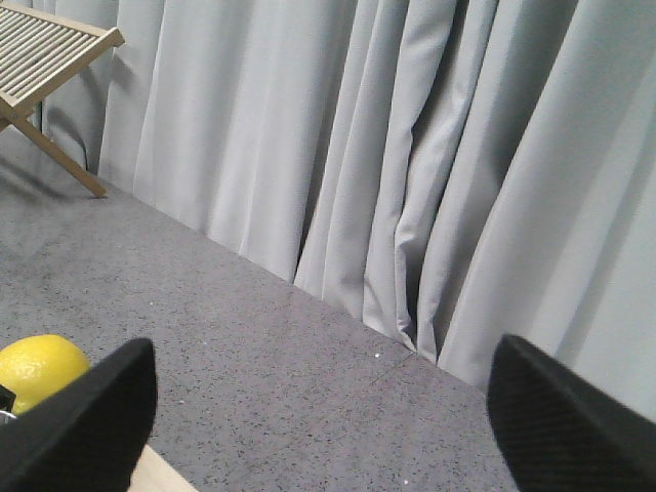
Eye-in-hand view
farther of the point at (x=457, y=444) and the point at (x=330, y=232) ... The point at (x=330, y=232).
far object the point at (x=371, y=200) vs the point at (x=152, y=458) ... The point at (x=371, y=200).
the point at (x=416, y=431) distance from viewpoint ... 477 millimeters.
